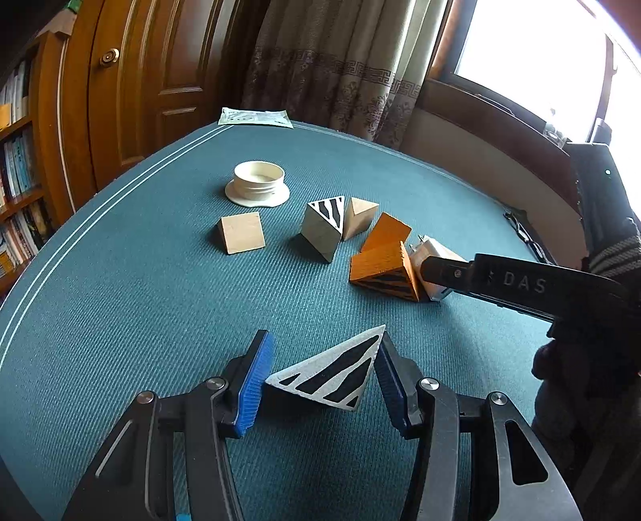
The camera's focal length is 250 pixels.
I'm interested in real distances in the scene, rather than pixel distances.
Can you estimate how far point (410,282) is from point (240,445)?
Somewhere around 5.8 inches.
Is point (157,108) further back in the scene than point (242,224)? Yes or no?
yes
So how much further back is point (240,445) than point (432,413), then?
Point (240,445) sits 1.1 inches further back.
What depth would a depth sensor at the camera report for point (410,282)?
The camera is 6.6 inches from point (410,282).
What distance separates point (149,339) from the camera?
Somewhere near 4.3 inches.
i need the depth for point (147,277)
The camera is 5.4 inches from point (147,277).
